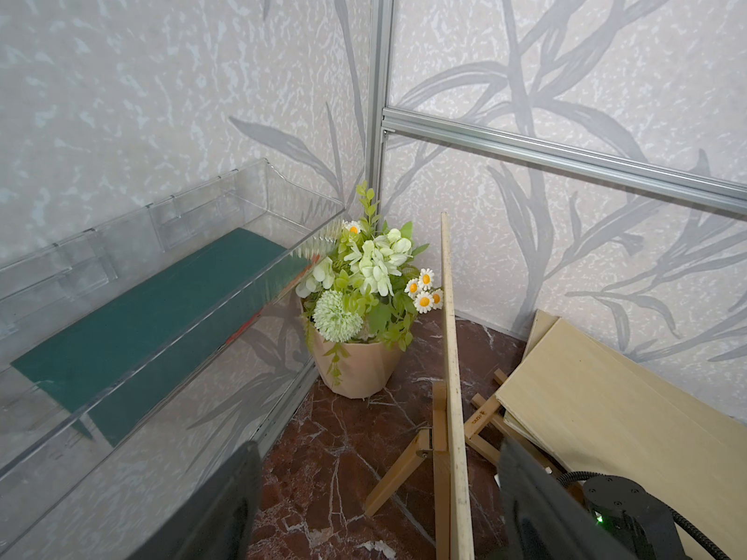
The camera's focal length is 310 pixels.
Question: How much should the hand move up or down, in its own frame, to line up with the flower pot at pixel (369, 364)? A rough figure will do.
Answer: Down: 0.25 meters.

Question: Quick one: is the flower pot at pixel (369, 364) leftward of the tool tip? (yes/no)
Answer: Yes.

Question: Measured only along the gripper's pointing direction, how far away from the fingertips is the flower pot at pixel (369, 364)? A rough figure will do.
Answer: Around 0.32 meters.

